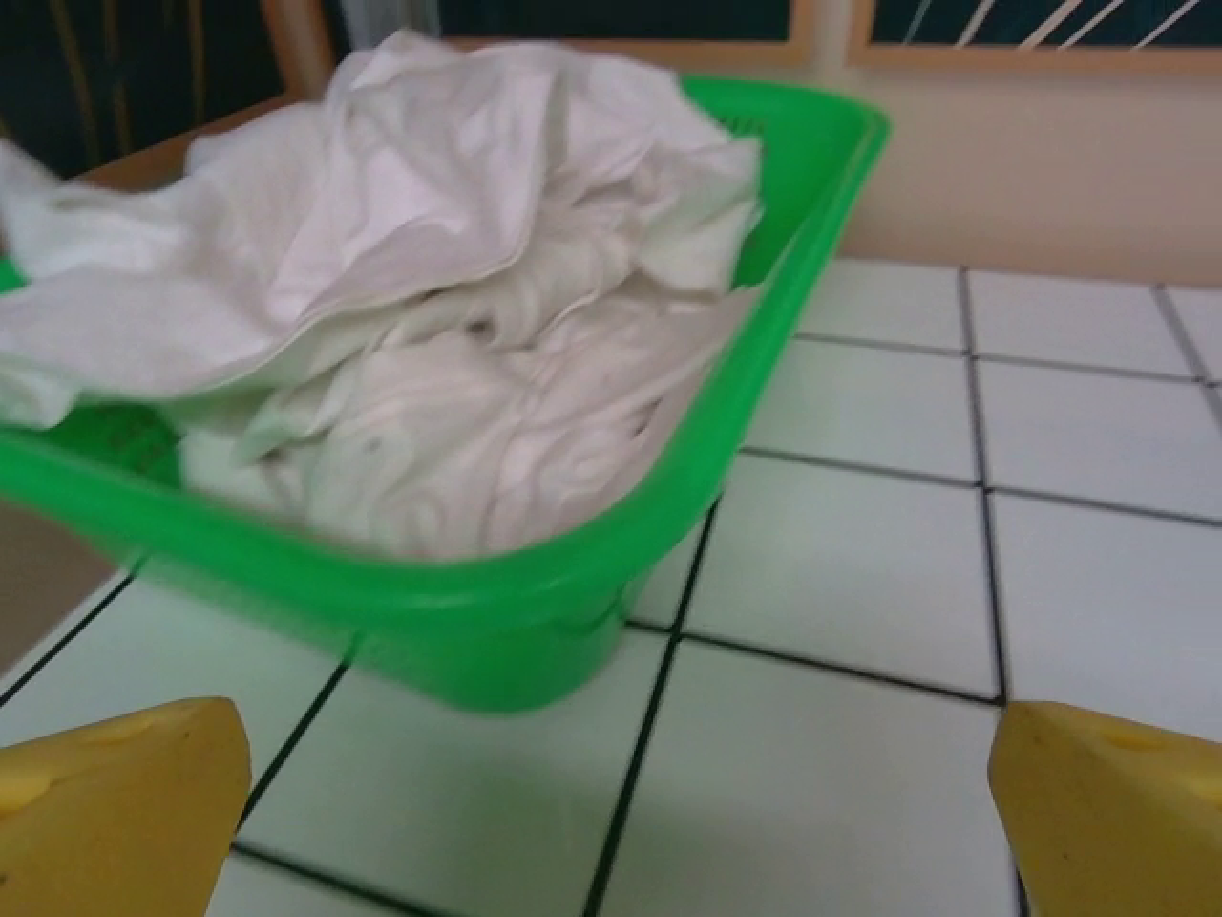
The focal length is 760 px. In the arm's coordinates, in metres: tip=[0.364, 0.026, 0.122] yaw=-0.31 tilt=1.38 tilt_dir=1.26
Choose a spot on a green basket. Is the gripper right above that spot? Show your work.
Green basket: at (518, 621)
Going straight down, the gripper lands: below the picture
Error right in the picture ~ -0.019 m
Error up in the picture ~ 0.040 m
Picture right, in the arm's axes = (cos(yaw), sin(yaw)) = (cos(-0.31), sin(-0.31)) = (0.952, -0.305)
Picture up, in the arm's axes = (-sin(yaw), cos(yaw)) = (0.305, 0.952)
Move = error right * picture right + error up * picture up = -0.019 * (0.952, -0.305) + 0.040 * (0.305, 0.952) = (-0.006, 0.044) m
New position = tip + move = (0.364, 0.026) + (-0.006, 0.044) = (0.358, 0.070) m
Length of the move = sqrt((-0.006)**2 + 0.044**2) = 0.044 m
Lined up (within 0.02 m)? 0.044 >= 0.02, so no
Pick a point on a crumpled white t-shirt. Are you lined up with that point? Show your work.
Crumpled white t-shirt: at (440, 325)
Going straight down, the gripper lands: below the picture
Error right in the picture ~ -0.062 m
Error up in the picture ~ 0.186 m
Picture right, in the arm's axes = (cos(yaw), sin(yaw)) = (cos(-0.31), sin(-0.31)) = (0.952, -0.305)
Picture up, in the arm's axes = (-sin(yaw), cos(yaw)) = (0.305, 0.952)
Move = error right * picture right + error up * picture up = -0.062 * (0.952, -0.305) + 0.186 * (0.305, 0.952) = (-0.002, 0.196) m
New position = tip + move = (0.364, 0.026) + (-0.002, 0.196) = (0.362, 0.222) m
Length of the move = sqrt((-0.002)**2 + 0.196**2) = 0.196 m
Lined up (within 0.02 m)? 0.196 >= 0.02, so no
